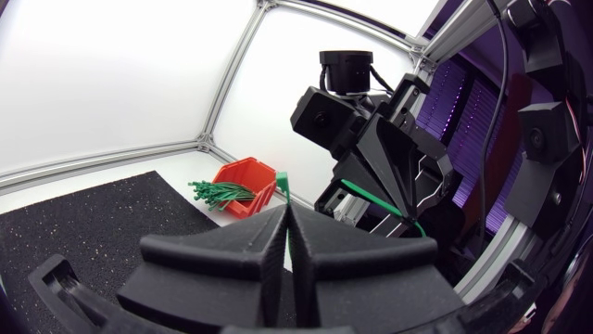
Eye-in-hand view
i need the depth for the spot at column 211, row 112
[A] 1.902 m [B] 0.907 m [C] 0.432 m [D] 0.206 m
B

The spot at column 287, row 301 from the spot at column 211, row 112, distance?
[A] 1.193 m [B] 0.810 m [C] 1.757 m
B

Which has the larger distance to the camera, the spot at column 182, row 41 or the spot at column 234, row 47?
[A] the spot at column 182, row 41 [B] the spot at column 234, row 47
B

